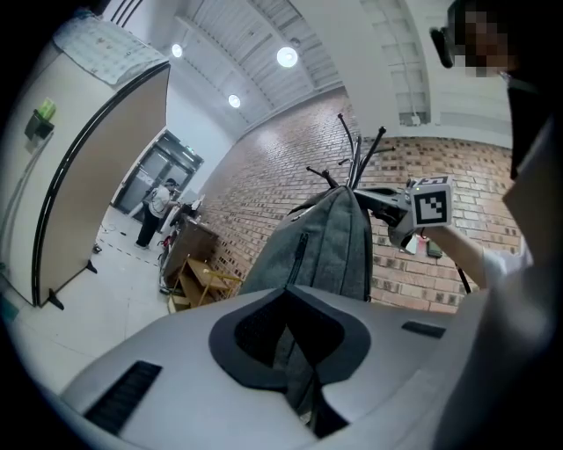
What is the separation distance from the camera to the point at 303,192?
47.54 inches

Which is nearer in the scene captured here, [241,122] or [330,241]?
[330,241]

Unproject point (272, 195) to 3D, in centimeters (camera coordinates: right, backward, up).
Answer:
(-12.7, -147.1, 31.9)

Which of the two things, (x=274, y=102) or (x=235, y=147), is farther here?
(x=235, y=147)

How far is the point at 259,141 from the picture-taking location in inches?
116.03

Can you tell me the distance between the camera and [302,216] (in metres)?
0.252

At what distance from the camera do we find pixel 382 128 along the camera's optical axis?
0.849 ft

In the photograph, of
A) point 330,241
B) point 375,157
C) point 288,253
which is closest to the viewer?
point 330,241

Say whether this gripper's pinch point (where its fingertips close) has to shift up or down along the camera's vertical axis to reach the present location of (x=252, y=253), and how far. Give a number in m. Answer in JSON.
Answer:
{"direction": "down", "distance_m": 0.228}

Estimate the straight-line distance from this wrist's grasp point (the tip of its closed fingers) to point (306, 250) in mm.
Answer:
95

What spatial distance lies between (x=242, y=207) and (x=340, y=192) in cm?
163.9

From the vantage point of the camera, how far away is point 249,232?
4.557ft

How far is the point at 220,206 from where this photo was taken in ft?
7.326

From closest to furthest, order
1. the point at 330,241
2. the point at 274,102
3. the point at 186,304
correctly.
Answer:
the point at 330,241 < the point at 186,304 < the point at 274,102

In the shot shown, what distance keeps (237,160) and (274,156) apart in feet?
5.133

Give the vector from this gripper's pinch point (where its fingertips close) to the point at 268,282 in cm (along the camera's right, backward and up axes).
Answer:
(-3.2, -9.6, -4.3)

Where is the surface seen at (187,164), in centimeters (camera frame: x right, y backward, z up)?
(-305.2, -350.0, 188.8)

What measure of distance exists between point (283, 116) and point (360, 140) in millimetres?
3652

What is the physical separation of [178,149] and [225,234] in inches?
149.36

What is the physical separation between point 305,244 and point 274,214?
43.08 inches

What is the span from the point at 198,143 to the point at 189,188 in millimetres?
1526

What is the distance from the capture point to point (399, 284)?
510 mm

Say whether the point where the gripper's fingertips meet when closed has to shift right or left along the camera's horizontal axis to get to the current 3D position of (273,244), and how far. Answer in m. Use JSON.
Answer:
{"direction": "left", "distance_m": 0.028}

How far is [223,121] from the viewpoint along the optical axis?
387.3 cm

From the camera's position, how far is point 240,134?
449.4cm

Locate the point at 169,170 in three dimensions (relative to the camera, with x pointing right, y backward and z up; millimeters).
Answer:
(-3479, -3157, 1616)

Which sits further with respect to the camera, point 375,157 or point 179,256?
point 179,256
